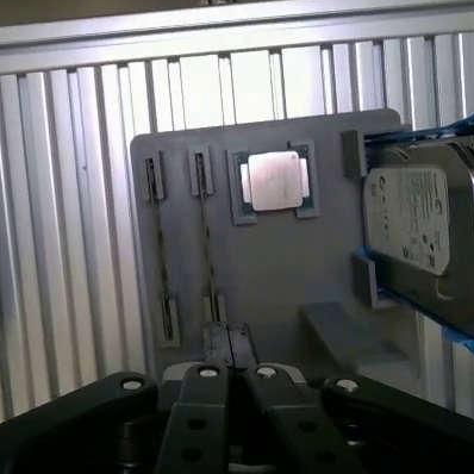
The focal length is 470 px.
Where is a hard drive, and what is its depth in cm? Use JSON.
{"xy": [441, 241], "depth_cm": 24.7}
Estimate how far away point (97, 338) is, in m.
0.380
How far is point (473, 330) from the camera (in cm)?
23.0
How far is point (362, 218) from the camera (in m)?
0.360
